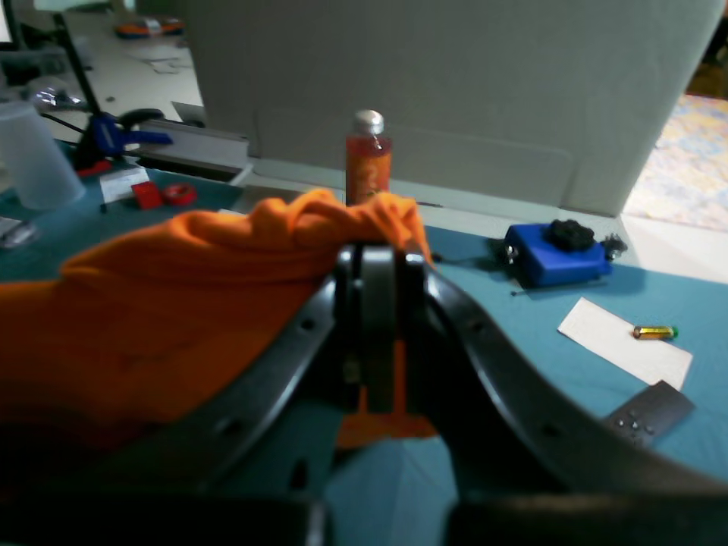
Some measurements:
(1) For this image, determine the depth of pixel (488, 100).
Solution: From the viewpoint of this photo, pixel (488, 100) is 58.7 centimetres away.
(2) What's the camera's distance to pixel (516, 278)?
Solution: The estimated depth of pixel (516, 278) from the camera is 54.6 centimetres.
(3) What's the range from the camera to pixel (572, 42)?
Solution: The distance from the camera to pixel (572, 42) comes out to 51.7 centimetres.
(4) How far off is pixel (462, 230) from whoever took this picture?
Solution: The range from the camera to pixel (462, 230) is 62.0 centimetres.
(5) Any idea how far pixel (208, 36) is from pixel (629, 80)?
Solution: In the real scene, pixel (208, 36) and pixel (629, 80) are separated by 59.1 centimetres, point to point.
